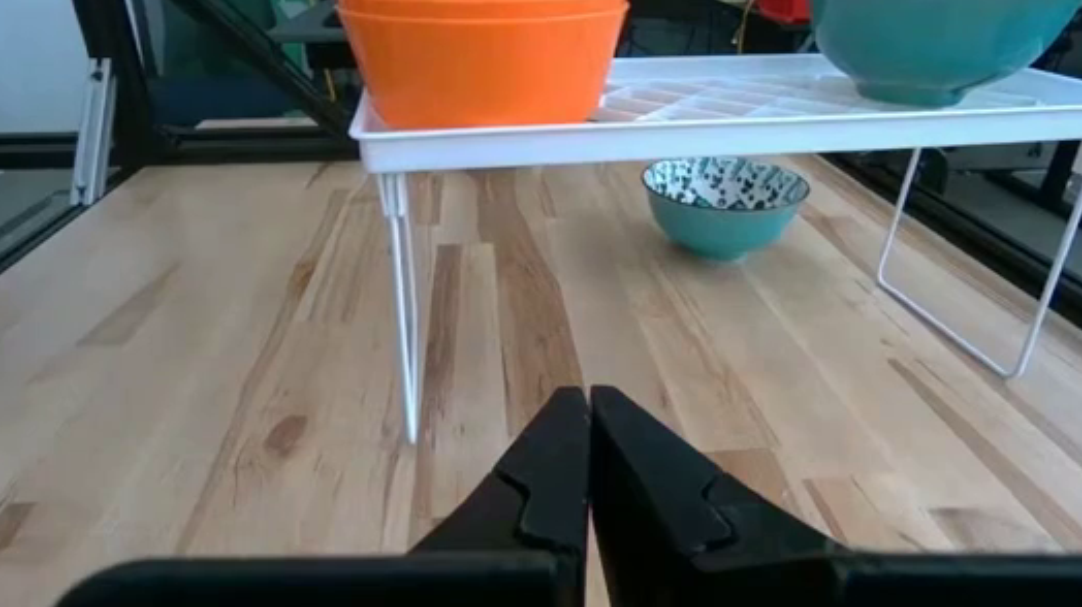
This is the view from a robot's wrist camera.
Question: Length of the orange bowl seen at (504,71), in centimeters?
Answer: 10.4 centimetres

Question: Ignore everything else; how wide is the orange bowl seen at (504,71), in centimeters?
Answer: 4.0 centimetres

Question: Say how far the whitish patterned mini bowl seen at (752,193) is from the plain orange-red mini bowl seen at (595,1). Use centimeters.
Answer: 29.4 centimetres

